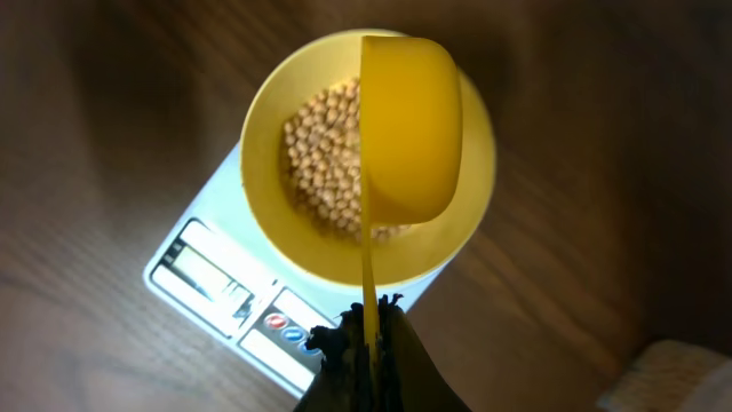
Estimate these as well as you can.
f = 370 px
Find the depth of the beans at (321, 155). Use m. 0.21 meters or so.
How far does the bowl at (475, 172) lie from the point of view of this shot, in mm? It's roughly 183 millimeters from the lens.
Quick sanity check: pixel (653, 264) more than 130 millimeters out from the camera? yes
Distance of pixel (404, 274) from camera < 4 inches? no
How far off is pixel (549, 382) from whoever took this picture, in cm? Maybe 28 centimeters.
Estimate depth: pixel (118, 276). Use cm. About 26 centimeters from the camera.
